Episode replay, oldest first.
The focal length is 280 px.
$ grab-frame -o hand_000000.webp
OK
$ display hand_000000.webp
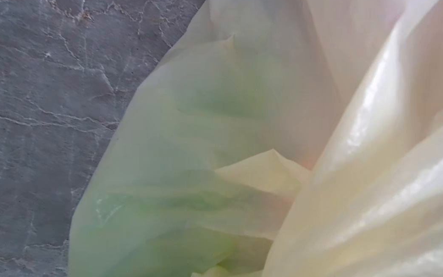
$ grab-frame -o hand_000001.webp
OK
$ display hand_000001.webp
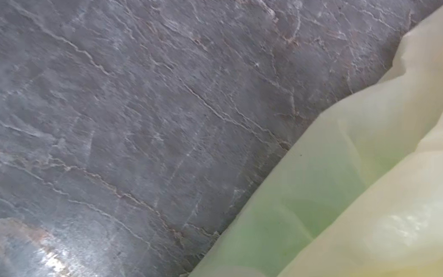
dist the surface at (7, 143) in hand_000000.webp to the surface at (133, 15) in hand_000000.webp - 0.094 m
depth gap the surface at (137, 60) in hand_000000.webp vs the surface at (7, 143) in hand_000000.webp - 0.025 m
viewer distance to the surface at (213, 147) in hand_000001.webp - 0.157 m
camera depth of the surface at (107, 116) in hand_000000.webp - 0.169 m
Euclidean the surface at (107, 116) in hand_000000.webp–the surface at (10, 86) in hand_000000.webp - 0.046 m
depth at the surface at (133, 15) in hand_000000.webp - 0.185 m
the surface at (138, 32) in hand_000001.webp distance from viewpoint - 0.160 m
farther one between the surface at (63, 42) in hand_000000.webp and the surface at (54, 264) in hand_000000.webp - the surface at (63, 42) in hand_000000.webp
